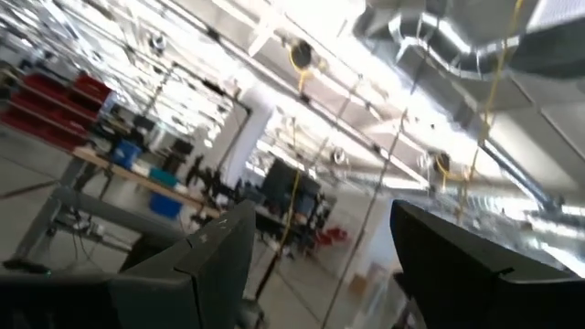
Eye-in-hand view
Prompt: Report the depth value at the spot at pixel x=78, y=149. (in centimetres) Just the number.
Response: 194.7

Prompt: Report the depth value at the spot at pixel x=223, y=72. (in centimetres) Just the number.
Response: 361.2

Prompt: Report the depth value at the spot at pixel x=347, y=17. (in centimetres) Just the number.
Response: 249.4

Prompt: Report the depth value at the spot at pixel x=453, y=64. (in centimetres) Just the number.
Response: 217.4

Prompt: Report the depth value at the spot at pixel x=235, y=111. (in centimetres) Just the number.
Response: 320.7

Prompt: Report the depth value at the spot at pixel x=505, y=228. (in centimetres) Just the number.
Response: 437.6

